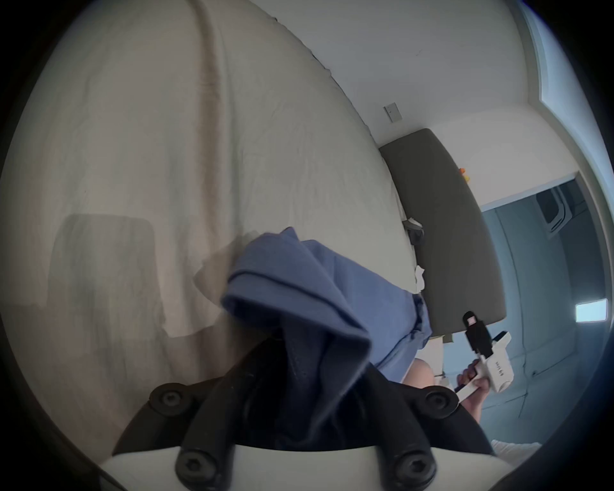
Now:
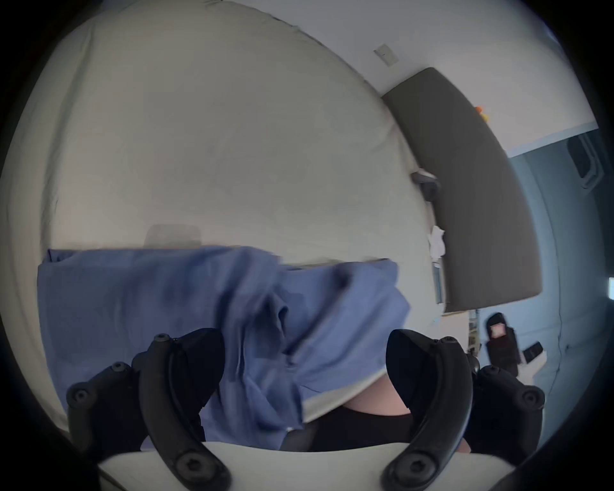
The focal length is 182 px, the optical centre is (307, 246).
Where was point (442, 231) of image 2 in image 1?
[423, 270]
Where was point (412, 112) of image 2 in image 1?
[404, 167]
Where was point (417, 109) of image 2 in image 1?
[409, 165]
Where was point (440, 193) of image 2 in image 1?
[423, 239]
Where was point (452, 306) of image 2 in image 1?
[433, 331]
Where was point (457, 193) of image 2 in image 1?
[436, 239]
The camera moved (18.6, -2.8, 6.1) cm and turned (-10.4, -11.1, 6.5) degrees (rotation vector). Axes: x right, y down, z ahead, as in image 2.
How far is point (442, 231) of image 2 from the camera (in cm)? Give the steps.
Match in image 1: (423, 270)
Lens distortion: too large to triangulate
Depth: about 65.7 cm
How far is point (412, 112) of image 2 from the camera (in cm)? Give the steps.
Match in image 1: (404, 167)
Lens distortion: too large to triangulate
Depth: about 79.9 cm
